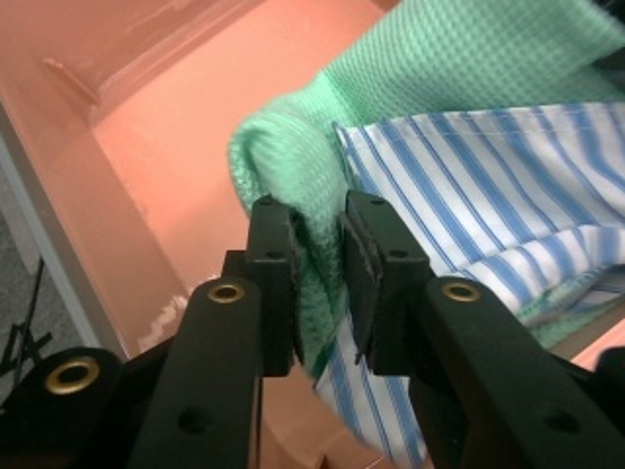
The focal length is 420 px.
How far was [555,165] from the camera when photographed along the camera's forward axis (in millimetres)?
120

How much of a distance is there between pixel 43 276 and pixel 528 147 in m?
1.038

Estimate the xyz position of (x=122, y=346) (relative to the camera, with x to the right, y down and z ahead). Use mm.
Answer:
(-56, 33, 121)

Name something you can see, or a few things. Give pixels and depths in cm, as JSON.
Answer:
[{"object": "blue-striped cloth", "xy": [545, 176], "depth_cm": 12.1}, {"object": "green waffle-weave cloth", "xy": [420, 81], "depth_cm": 12.2}]

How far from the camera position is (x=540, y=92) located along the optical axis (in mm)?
115

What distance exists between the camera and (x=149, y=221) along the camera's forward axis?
215 mm

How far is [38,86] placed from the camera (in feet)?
0.652

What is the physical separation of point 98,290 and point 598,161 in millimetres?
150

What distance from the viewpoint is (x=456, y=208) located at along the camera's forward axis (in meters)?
0.117

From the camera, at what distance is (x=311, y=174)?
9.4cm

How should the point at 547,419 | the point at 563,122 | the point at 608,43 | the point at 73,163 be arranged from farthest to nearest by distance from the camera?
1. the point at 73,163
2. the point at 563,122
3. the point at 608,43
4. the point at 547,419

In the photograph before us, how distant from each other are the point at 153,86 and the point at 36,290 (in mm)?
863

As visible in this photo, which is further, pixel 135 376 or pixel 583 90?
pixel 583 90

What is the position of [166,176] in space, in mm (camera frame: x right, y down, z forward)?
(-78, -31, 222)

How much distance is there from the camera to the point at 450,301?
6.9cm

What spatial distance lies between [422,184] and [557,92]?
0.136 ft

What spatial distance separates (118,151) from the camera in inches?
9.09

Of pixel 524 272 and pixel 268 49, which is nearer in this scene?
pixel 524 272
